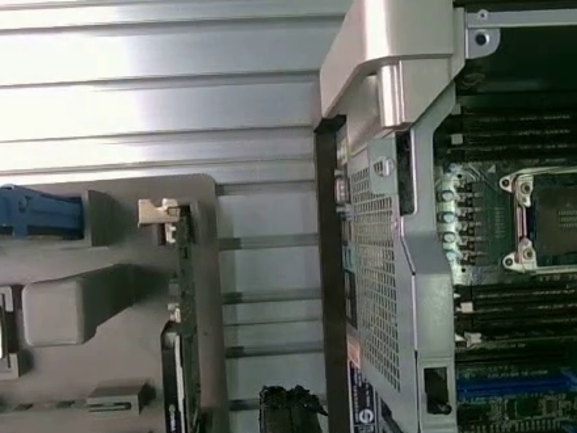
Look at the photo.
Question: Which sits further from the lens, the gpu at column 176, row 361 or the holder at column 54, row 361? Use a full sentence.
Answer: Between the holder at column 54, row 361 and the gpu at column 176, row 361, the greater distance from the camera belongs to the holder.

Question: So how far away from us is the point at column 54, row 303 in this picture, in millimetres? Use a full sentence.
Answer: In this image, the depth of the point at column 54, row 303 is roughly 224 millimetres.

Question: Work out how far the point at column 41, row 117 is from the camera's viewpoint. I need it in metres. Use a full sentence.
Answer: The camera sees the point at column 41, row 117 at a depth of 0.370 metres.

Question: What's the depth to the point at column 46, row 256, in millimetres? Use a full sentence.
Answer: The point at column 46, row 256 appears at a camera distance of 358 millimetres.

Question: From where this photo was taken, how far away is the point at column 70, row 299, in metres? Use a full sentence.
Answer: Along the camera's viewing axis, the point at column 70, row 299 is 0.225 metres out.

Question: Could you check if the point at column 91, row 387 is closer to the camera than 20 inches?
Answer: yep

